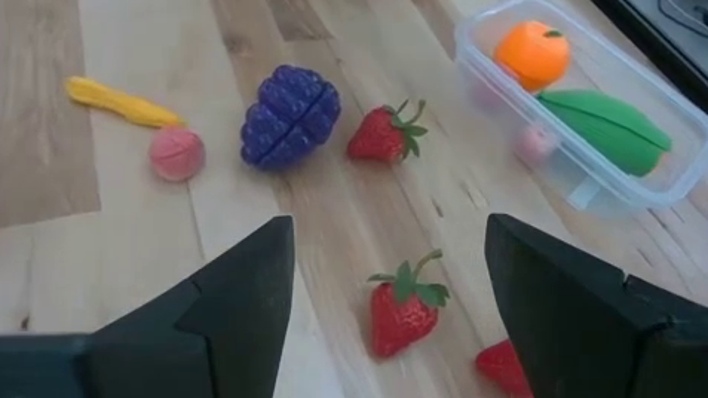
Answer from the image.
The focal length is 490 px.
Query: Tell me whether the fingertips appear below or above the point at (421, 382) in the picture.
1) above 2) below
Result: 1
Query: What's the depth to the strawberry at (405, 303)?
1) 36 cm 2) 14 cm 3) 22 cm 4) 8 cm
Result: 3
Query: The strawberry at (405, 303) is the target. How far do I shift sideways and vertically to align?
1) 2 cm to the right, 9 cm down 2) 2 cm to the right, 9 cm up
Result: 1
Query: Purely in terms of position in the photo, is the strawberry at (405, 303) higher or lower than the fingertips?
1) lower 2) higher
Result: 1
